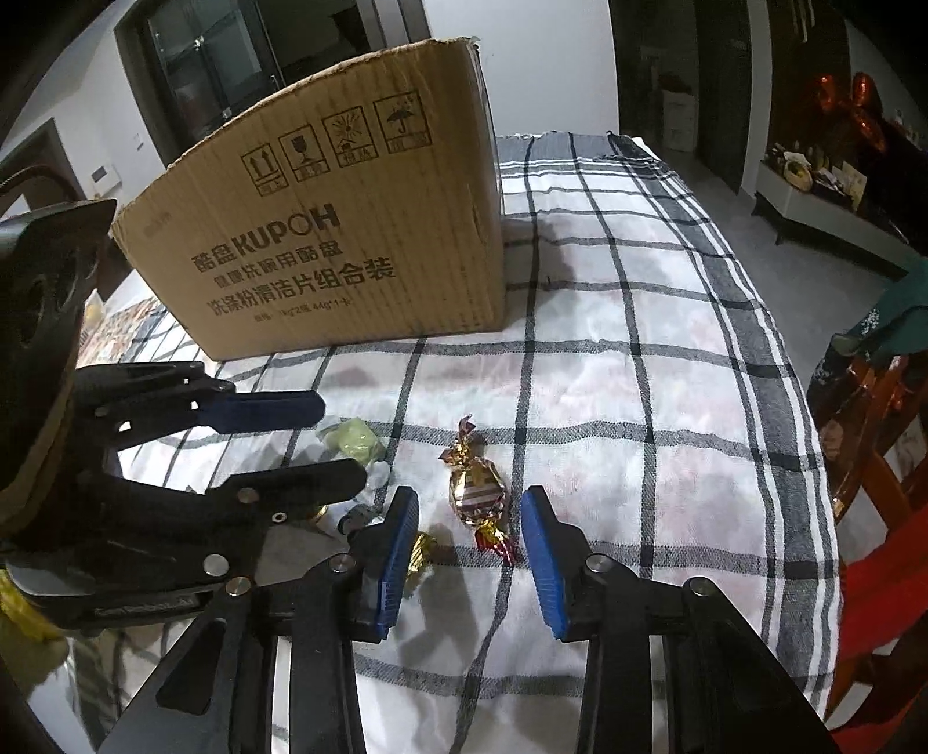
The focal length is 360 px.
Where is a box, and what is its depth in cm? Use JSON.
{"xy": [340, 213], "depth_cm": 13.4}
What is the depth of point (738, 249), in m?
1.31
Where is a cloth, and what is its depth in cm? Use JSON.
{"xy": [636, 385], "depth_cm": 16.0}
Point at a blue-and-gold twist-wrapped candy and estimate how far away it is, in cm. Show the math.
Location: (478, 496)
Endpoints: (453, 508), (503, 483)
Apparent span = √((503 - 453)² + (508 - 483)²) = 56 px
Actual span ≈ 2.1 cm
Distance from the camera = focal length · actual span / apparent span = 360 · 2.1 / 56 = 13.5 cm
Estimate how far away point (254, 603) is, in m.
0.06
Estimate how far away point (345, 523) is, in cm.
13.7
